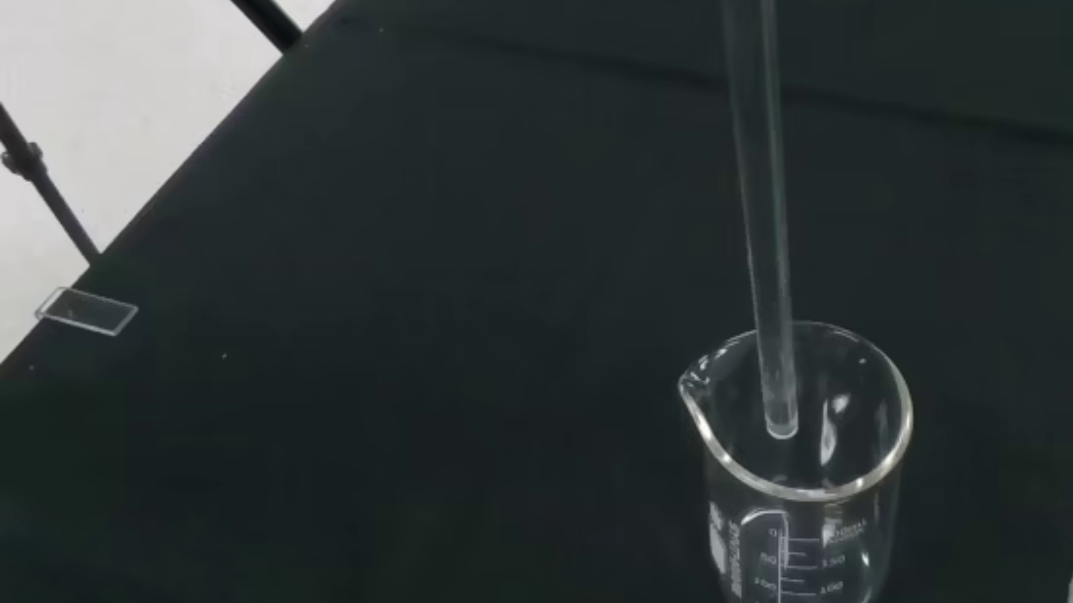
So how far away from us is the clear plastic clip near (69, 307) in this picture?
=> ~56.9 centimetres.
